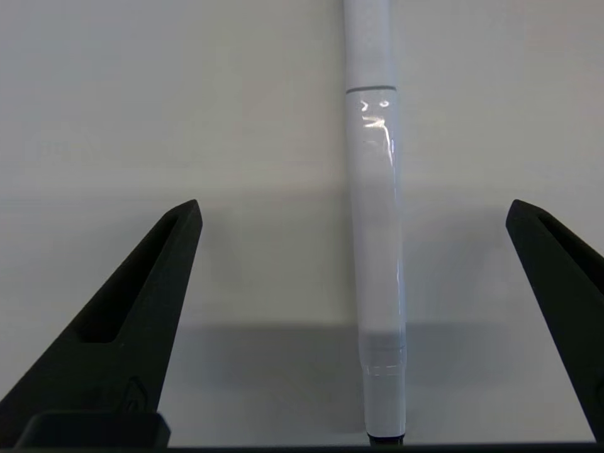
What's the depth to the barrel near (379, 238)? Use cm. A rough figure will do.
Approximately 13cm.
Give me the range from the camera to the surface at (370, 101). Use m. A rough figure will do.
Approximately 0.13m.
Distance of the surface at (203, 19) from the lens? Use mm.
Approximately 140mm.
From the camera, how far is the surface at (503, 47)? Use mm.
Approximately 132mm.
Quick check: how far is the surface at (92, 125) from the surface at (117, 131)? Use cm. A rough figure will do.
Approximately 1cm.
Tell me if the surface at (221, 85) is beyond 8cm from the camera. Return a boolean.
True
